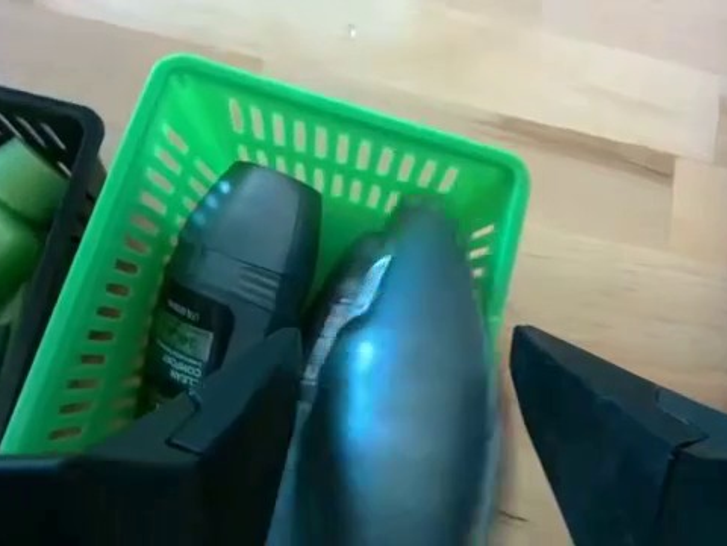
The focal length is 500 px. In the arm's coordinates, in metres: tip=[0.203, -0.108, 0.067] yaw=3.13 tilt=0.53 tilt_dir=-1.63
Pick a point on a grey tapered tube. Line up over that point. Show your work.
Grey tapered tube: pixel (396, 379)
Where the gripper would land: (418, 355)
Gap right in the picture ≈ -0.005 m
Gap up in the picture ≈ -0.005 m
Picture right, in the arm's axes = (cos(yaw), sin(yaw)) = (cos(3.13), sin(3.13)) = (-1.000, 0.012)
Picture up, in the arm's axes = (-sin(yaw), cos(yaw)) = (-0.012, -1.000)
Move = gap right × picture right + gap up × picture up = -0.005 × (-1.000, 0.012) + (-0.005) × (-0.012, -1.000) = (0.005, 0.005) m
Target = tip + move = (0.203, -0.108) + (0.005, 0.005) = (0.208, -0.103) m
Length of the move = √(0.005² + 0.005²) = 0.007 m
Already lined up (within 0.02 m)? 0.007 < 0.02, so yes
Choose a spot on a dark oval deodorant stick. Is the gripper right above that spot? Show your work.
Dark oval deodorant stick: pixel (229, 281)
Where the gripper would land: (418, 355)
Gap right in the picture ≈ -0.050 m
Gap up in the picture ≈ 0.020 m
Picture right, in the arm's axes = (cos(yaw), sin(yaw)) = (cos(3.13), sin(3.13)) = (-1.000, 0.012)
Picture up, in the arm's axes = (-sin(yaw), cos(yaw)) = (-0.012, -1.000)
Move = gap right × picture right + gap up × picture up = -0.050 × (-1.000, 0.012) + 0.020 × (-0.012, -1.000) = (0.050, -0.021) m
Target = tip + move = (0.203, -0.108) + (0.050, -0.021) = (0.253, -0.129) m
Length of the move = √(0.050² + (-0.021)²) = 0.054 m
Lined up (within 0.02 m)? 0.054 ≥ 0.02, so no
